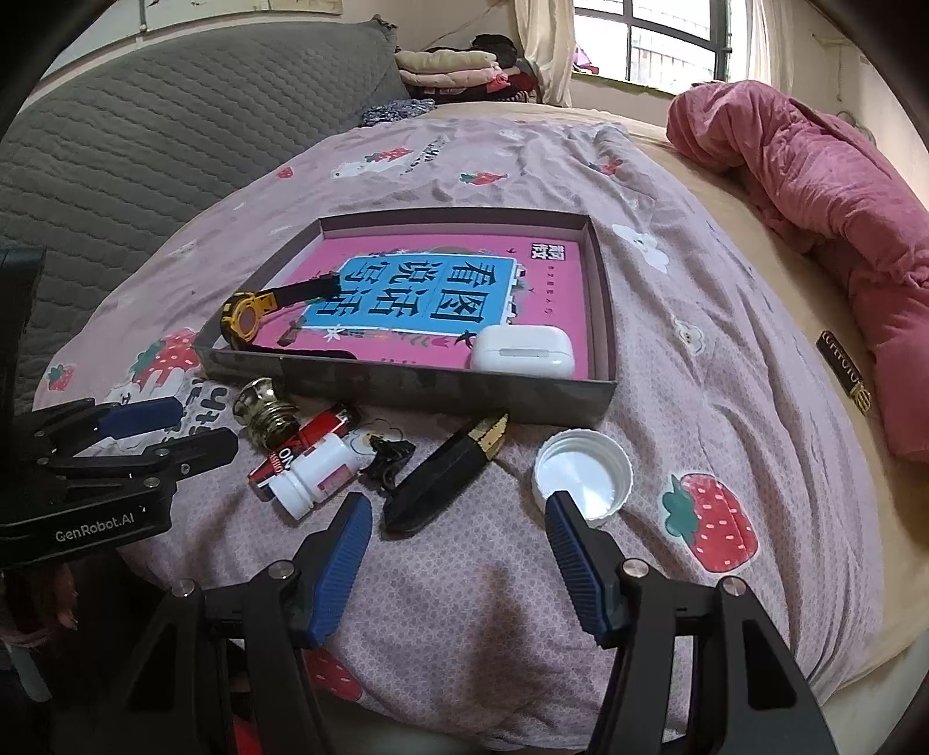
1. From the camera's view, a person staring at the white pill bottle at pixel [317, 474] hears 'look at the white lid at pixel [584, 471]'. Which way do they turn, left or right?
right
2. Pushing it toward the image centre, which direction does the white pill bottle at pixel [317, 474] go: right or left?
right
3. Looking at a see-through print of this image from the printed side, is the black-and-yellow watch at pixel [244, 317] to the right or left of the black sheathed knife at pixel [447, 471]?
left
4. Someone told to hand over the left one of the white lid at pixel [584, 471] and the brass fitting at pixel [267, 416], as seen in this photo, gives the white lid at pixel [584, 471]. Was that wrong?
yes
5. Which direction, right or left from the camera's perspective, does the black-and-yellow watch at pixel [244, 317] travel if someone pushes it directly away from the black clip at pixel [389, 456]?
left
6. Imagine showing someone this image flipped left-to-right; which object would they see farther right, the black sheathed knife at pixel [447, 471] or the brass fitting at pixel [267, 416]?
the brass fitting
